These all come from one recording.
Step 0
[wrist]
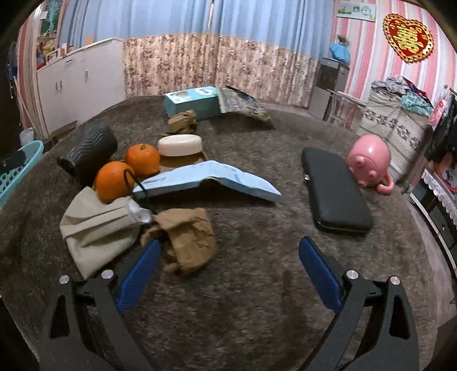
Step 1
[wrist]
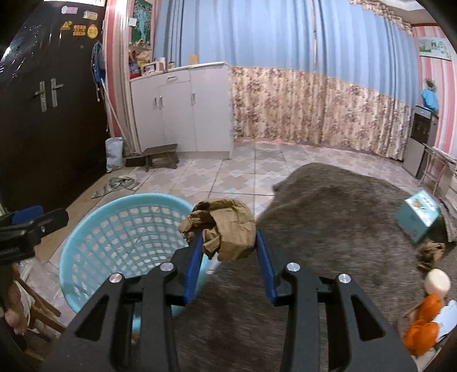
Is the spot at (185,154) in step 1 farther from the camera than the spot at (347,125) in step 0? no
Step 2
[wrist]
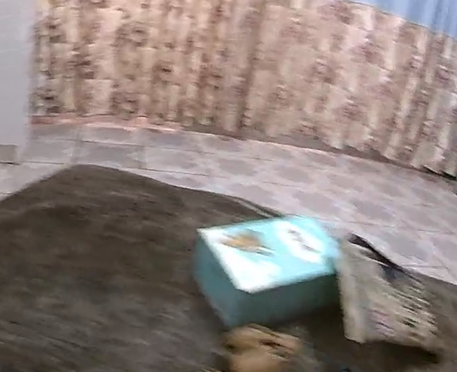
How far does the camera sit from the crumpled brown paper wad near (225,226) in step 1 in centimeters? 11
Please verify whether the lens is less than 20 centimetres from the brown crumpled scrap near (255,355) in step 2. no
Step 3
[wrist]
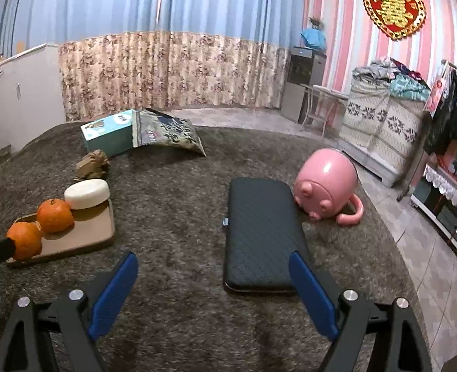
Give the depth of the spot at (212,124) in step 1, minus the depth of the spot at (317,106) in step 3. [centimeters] -82
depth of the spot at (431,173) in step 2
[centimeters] 277
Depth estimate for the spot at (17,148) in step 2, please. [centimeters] 164
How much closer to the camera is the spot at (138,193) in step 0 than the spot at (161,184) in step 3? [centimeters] 12
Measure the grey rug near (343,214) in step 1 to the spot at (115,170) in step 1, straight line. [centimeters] 196
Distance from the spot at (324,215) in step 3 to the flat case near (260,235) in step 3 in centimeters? 9
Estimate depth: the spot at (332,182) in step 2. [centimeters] 217
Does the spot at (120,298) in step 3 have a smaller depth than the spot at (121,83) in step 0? yes
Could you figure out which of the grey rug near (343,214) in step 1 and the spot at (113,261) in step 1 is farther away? spot at (113,261) in step 1
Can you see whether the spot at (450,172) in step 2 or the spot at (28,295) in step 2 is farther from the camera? spot at (450,172) in step 2
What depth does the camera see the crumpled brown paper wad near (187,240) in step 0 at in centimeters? 11
